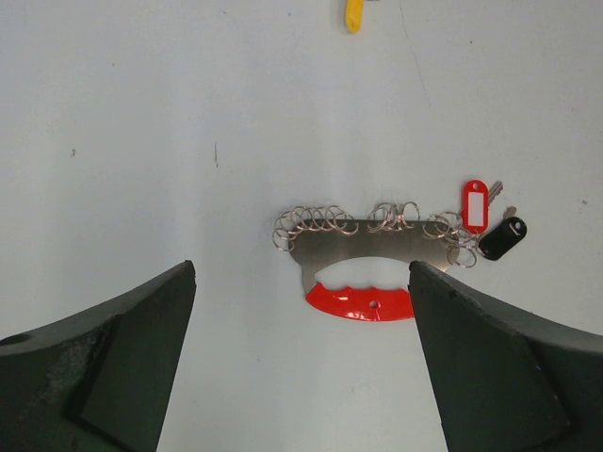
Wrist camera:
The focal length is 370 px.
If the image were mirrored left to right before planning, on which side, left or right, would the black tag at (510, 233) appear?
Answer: Left
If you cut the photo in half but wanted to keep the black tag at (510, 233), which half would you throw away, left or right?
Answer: Left
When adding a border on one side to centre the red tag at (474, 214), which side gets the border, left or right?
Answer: Right
